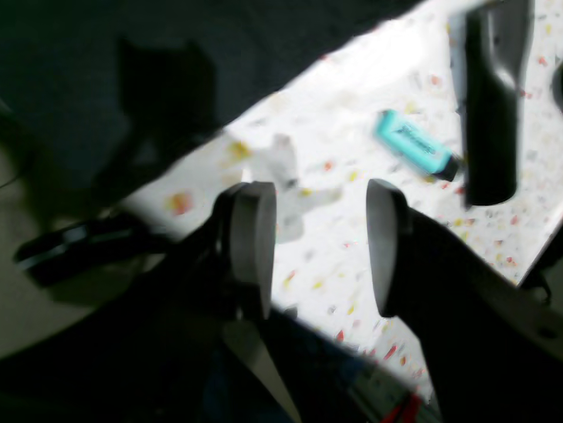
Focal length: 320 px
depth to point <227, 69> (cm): 17.5
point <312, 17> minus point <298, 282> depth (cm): -6.6
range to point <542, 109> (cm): 33.7
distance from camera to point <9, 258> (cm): 79.9
